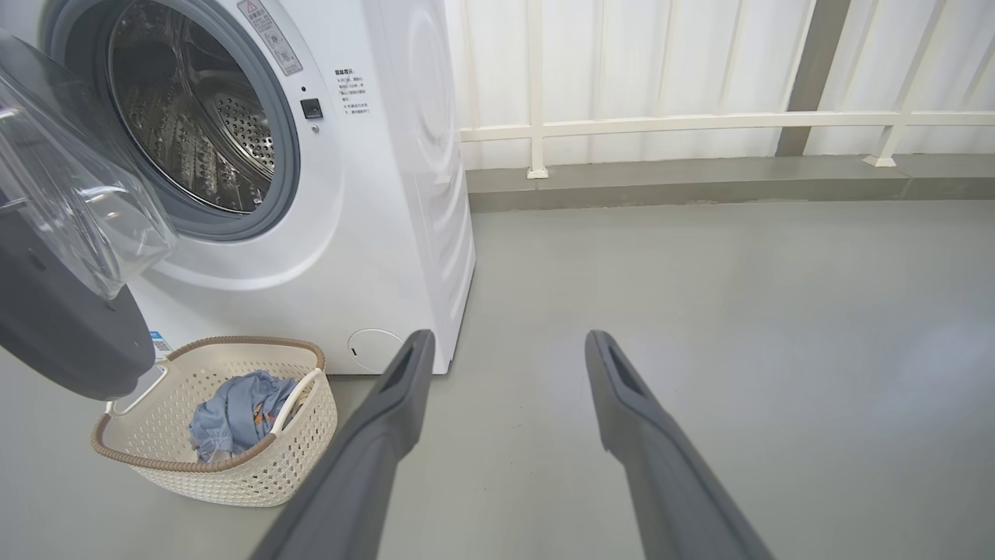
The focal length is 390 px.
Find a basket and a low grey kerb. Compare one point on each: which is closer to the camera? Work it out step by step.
Basket: pixel (218, 475), depth: about 43.1 cm
Low grey kerb: pixel (699, 183), depth: about 118.1 cm
Depths: 43.1 < 118.1
Closer to the camera: basket
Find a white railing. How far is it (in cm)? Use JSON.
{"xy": [699, 121], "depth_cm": 113.7}
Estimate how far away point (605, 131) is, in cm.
115.5
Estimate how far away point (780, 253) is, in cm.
92.5
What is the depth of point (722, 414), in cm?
57.6
